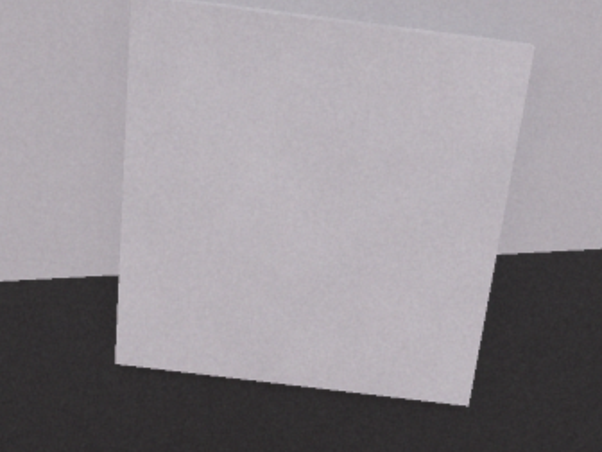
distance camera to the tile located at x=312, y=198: 0.206 m.
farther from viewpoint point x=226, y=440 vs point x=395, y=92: Point x=226, y=440.
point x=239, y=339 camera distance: 0.216 m.
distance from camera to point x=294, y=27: 0.196 m.
